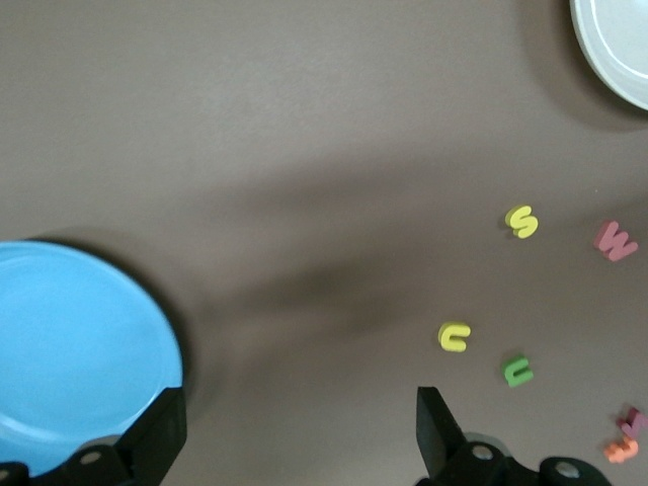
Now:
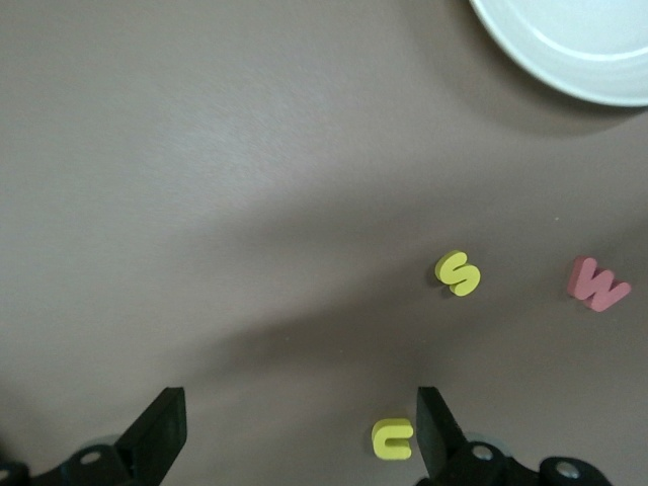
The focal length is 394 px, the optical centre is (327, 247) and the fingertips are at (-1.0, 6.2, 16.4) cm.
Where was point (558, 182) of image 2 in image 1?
[603, 163]
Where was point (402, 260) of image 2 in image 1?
[484, 207]
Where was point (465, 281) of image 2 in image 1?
[526, 228]
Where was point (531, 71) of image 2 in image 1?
[606, 81]
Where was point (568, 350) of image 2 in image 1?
[586, 287]
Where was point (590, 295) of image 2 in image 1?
[609, 248]
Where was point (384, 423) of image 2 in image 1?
[450, 323]
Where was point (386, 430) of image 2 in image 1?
[451, 329]
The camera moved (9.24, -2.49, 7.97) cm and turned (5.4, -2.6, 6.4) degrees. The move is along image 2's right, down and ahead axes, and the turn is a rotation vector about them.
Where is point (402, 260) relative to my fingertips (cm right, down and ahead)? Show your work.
In image 1: (484, 207)
Lens distortion: small
Corrected for the turn = (484, 207) rotated by (-5.4, 2.6, -6.4) degrees = (500, 225)
Parallax in x = 500 - 402 = 98 px
Pixels from centre = 500 - 327 = 173 px
Depth = (focal length · move right - pixels from centre · move ahead) / parallax = (394 · 9.24 - 173 · 7.97) / 98 = (3640.56 - 1378.81) / 98 = 2261.75 / 98 = 23.1 cm
Right of the camera = (x - centre x) · depth / focal length = (402 - 327) · 23.1 / 394 = 4.4 cm
Down from the camera = (y - centre y) · depth / focal length = (260 - 247) · 23.1 / 394 = 0.8 cm
From the fingertips = (right, down, depth) - fingertips = (4.4, 0.8, 23.1) - (-1.0, 6.2, 16.4) = (5.4, -5.4, 6.7) cm
Would closing now pinch that exact spot? no
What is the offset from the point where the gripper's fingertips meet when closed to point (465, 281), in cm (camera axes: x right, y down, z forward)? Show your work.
In image 1: (526, 228)
Lens distortion: small
Corrected for the turn = (526, 228) rotated by (-5.4, 2.6, -6.4) degrees = (547, 242)
Parallax in x = 547 - 465 = 82 px
Pixels from centre = 547 - 327 = 220 px
Depth = (focal length · move right - pixels from centre · move ahead) / parallax = (394 · 9.24 - 220 · 7.97) / 82 = (3640.56 - 1753.4) / 82 = 1887.16 / 82 = 23.0 cm
Right of the camera = (x - centre x) · depth / focal length = (465 - 327) · 23.0 / 394 = 8.1 cm
Down from the camera = (y - centre y) · depth / focal length = (281 - 247) · 23.0 / 394 = 2.0 cm
From the fingertips = (right, down, depth) - fingertips = (8.1, 2.0, 23.0) - (-1.0, 6.2, 16.4) = (9.1, -4.2, 6.6) cm
Would closing now pinch that exact spot? no
